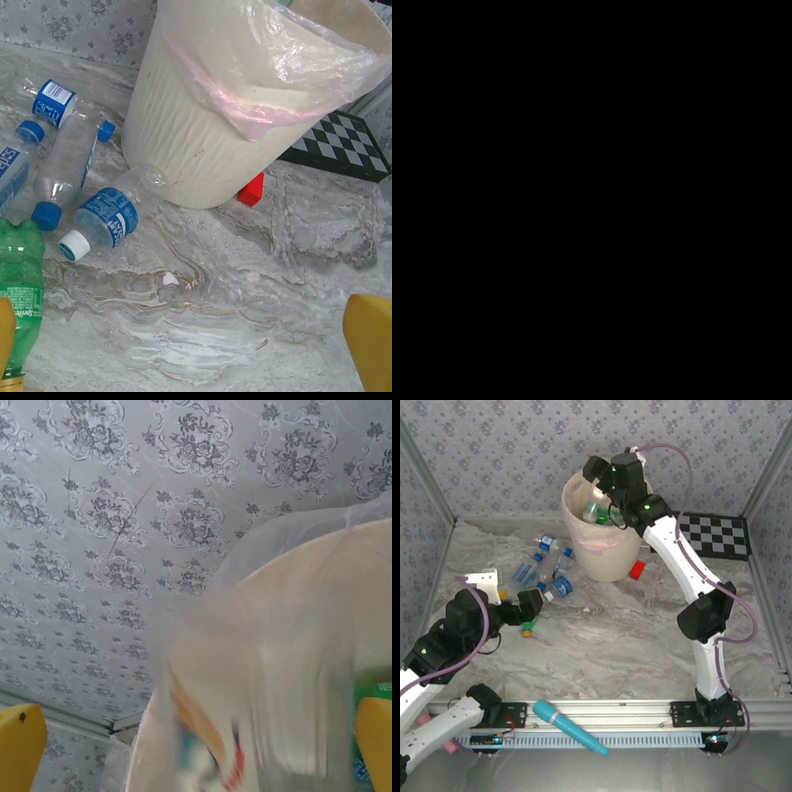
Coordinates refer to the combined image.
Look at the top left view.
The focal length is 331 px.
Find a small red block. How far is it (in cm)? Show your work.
Pixel: (253, 189)
Endpoints: (242, 202), (264, 181)
Apparent size = √((264 − 242)² + (202 − 181)²) = 30 px
True size ≈ 5.3 cm
Distance = focal length × true size ÷ apparent size = 331 × 5.3 ÷ 30 = 58.5 cm
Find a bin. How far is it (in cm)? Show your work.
Pixel: (177, 132)
Endpoints: (131, 98), (357, 98)
Apparent size = 357 − 131 = 226 px
True size ≈ 27.2 cm
Distance = focal length × true size ÷ apparent size = 331 × 27.2 ÷ 226 = 39.8 cm
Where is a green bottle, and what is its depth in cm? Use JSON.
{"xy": [9, 278], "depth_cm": 30.0}
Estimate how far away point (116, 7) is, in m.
0.57
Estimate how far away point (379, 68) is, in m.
0.30
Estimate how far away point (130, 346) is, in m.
0.36
